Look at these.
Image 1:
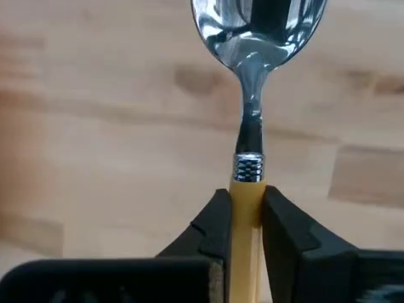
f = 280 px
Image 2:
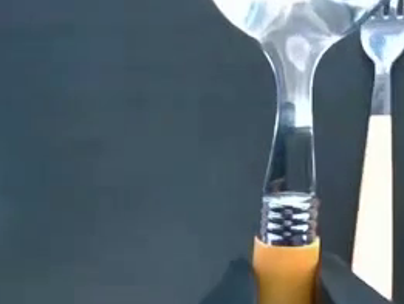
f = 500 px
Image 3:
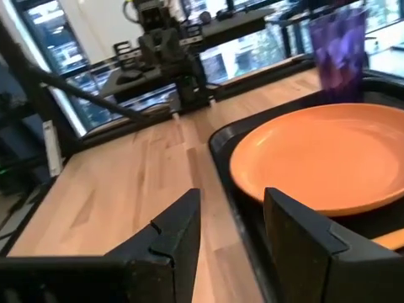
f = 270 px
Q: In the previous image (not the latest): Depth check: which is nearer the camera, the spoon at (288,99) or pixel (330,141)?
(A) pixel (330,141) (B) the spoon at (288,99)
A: (B)
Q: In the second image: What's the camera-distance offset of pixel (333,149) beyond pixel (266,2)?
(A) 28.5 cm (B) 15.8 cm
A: (B)
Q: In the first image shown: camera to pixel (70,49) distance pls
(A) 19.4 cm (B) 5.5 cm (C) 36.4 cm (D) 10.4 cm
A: (A)
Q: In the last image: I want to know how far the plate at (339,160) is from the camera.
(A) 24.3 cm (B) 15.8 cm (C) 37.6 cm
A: (C)
